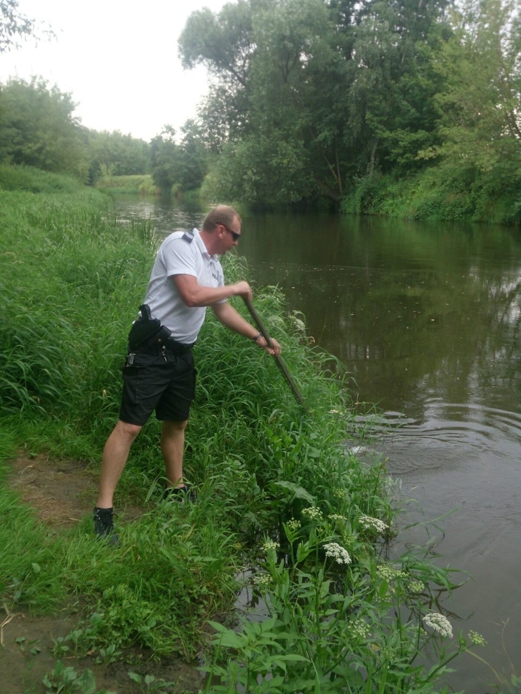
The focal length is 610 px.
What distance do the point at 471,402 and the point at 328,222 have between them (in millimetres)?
23037

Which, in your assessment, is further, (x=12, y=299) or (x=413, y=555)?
(x=12, y=299)

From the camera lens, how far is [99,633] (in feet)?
8.23

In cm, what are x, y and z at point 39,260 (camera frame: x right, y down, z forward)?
(-276, -108, 763)

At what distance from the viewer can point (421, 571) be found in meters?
3.42

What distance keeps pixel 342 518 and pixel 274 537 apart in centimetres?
65

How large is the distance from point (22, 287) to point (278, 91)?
108ft

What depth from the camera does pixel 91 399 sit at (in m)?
4.54

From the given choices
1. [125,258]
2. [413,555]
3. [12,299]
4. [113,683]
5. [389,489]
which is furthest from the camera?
[125,258]

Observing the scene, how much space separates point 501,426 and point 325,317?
4.61 m

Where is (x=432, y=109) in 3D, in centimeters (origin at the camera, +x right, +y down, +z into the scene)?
(928, -1280, 3288)

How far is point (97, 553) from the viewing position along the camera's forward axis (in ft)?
9.59

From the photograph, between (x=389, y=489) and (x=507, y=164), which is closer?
(x=389, y=489)

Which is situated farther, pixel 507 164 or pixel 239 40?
pixel 239 40

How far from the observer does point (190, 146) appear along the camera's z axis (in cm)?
7169

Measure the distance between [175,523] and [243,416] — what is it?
4.70 feet

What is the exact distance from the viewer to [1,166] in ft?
100

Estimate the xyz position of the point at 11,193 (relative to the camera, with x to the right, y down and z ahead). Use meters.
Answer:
(-8.00, -4.95, 19.64)

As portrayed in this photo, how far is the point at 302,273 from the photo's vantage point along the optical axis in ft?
46.6

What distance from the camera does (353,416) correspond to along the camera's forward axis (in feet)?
18.1

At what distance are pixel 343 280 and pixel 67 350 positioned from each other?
941cm

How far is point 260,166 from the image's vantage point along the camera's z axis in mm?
35938

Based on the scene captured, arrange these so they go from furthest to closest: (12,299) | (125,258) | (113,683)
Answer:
(125,258)
(12,299)
(113,683)
